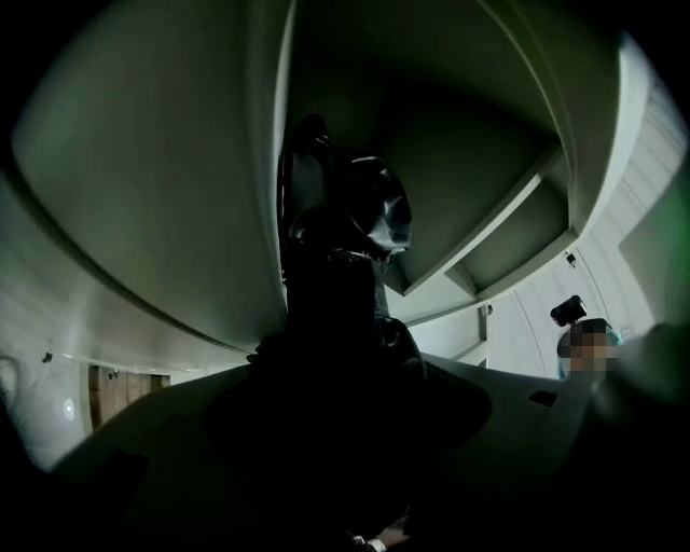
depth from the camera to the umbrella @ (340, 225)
Maybe 0.100 m.
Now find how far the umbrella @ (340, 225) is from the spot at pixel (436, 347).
approx 0.287 m
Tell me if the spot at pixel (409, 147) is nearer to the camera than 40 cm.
Yep.
